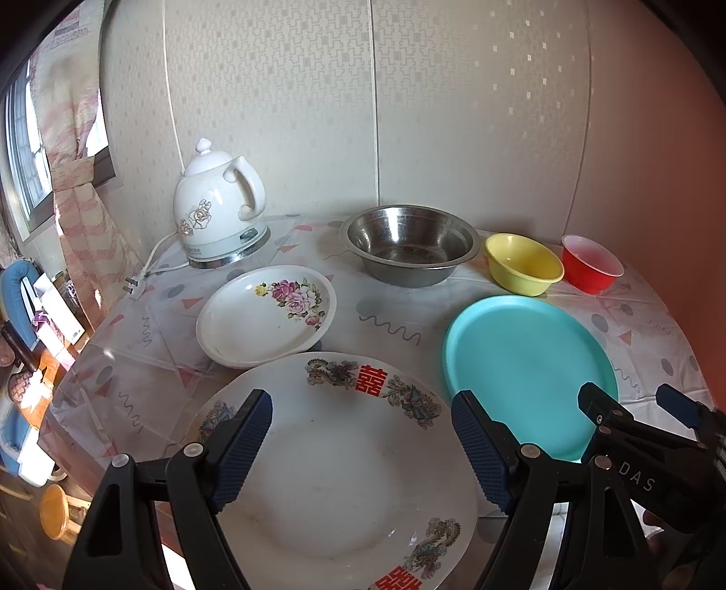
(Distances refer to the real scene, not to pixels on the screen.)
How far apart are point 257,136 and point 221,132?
0.079 m

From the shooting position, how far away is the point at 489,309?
0.294 meters

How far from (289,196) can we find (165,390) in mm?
399

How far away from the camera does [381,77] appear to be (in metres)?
0.315

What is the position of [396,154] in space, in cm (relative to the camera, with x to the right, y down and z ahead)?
(5.9, -27.3, 40.9)

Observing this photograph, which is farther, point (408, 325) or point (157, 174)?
point (157, 174)

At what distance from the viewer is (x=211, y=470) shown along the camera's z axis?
0.064 meters

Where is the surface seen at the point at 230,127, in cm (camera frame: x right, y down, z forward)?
(-23.8, -34.6, 37.8)

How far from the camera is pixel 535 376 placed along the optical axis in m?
0.228

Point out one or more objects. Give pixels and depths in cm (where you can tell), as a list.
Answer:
- white ceramic kettle (218, 209): 33.8 cm
- stool (54, 510)
- white flowered plate (268, 315): 30.4 cm
- teal plate (528, 371): 23.3 cm

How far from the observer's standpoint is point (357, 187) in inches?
18.02

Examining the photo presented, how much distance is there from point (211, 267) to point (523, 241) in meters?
0.474

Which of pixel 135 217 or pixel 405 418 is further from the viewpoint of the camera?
pixel 135 217

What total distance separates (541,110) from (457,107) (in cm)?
15.8

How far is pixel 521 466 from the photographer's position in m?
0.065

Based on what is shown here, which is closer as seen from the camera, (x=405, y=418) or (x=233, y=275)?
(x=405, y=418)

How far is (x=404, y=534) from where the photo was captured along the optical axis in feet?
0.438

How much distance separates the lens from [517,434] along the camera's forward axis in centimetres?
18.9
